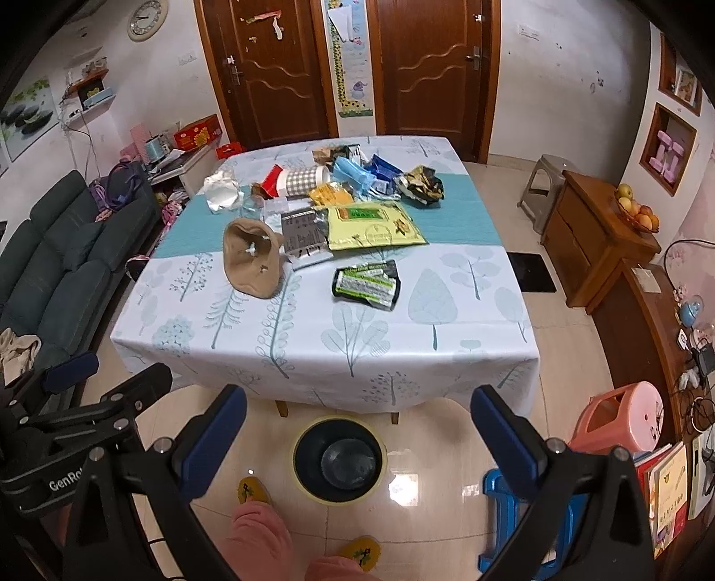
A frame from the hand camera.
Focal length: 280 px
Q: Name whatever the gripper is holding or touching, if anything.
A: Nothing
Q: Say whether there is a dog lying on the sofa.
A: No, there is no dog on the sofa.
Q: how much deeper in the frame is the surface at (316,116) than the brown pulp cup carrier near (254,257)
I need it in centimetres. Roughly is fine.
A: 147 cm farther.
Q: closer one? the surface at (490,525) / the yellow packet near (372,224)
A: The yellow packet near (372,224) is closest.
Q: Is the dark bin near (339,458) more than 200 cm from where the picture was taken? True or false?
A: False
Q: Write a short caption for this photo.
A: Cluttered table in a living room
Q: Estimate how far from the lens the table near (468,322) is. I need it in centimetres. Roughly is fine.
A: Roughly 30 cm from the viewpoint.
